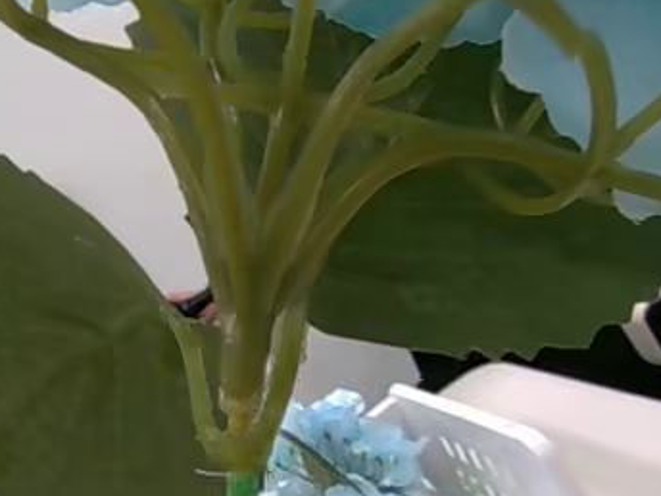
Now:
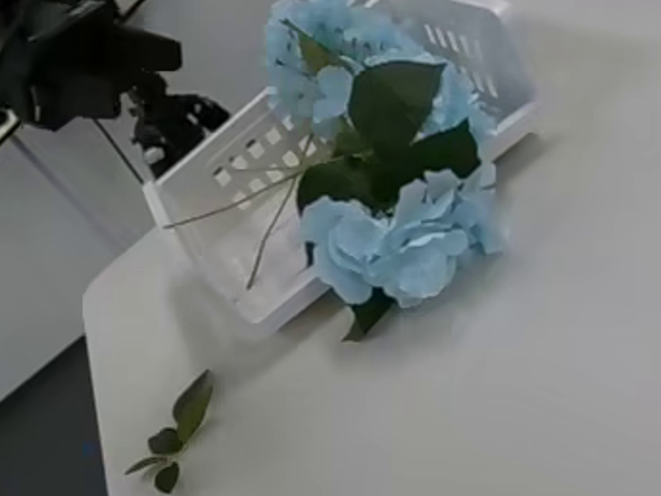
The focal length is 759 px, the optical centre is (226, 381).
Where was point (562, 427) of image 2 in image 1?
out of view
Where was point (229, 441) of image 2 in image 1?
out of view
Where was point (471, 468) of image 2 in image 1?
out of view
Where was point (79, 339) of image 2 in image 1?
out of view
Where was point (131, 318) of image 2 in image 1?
out of view
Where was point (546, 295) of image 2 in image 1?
out of view
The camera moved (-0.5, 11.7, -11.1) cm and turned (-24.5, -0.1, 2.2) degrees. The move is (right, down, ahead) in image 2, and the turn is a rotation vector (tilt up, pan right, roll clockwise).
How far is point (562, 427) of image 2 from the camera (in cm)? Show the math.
Same point in image 1: out of view, so can't triangulate
Depth by eye ≈ 49.6 cm
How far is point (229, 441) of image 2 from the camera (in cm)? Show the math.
Same point in image 1: out of view, so can't triangulate
Depth by eye ≈ 70.0 cm
